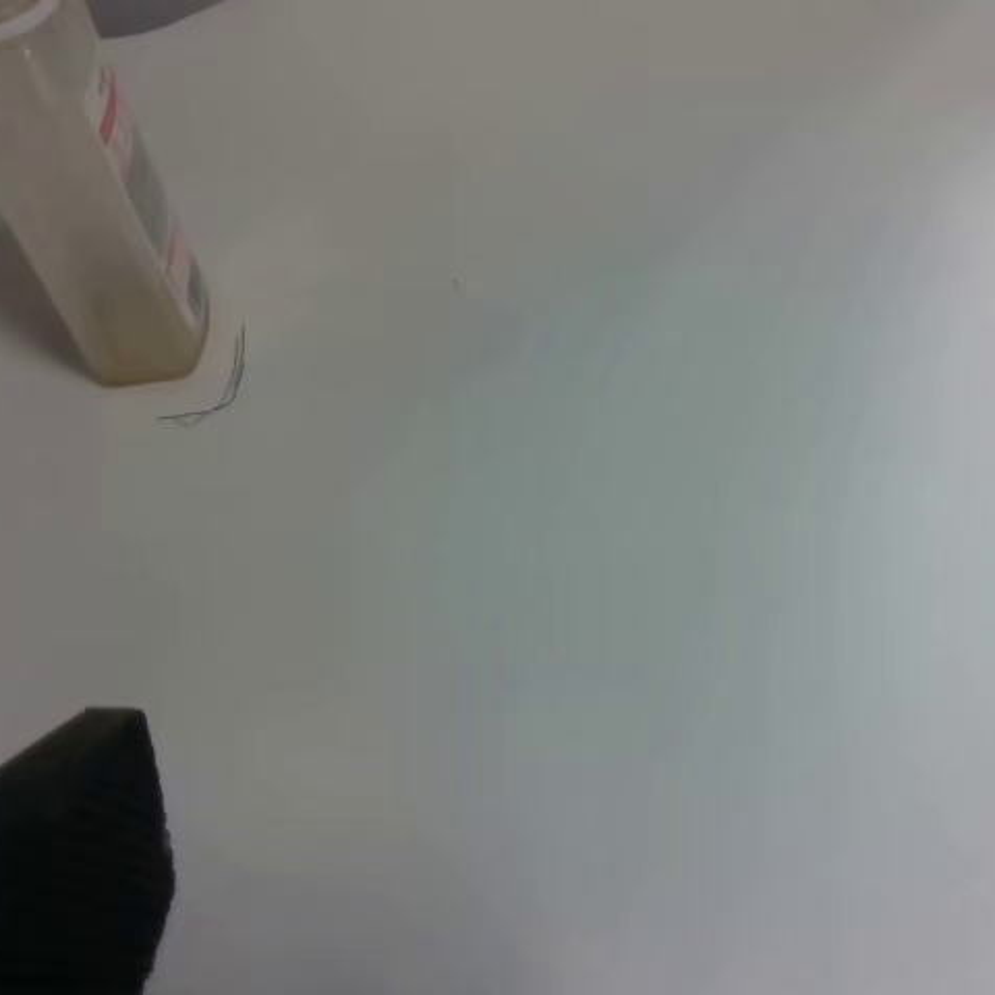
Tell me the up/down offset of the bottle at pixel (71,175) relative to the end effector's line of sight in the wrist image. Roughly is fine. -> 0.02 meters up in the wrist view.
can u tell if the bottle at pixel (71,175) is left or right of gripper -> Going by the photo, left.
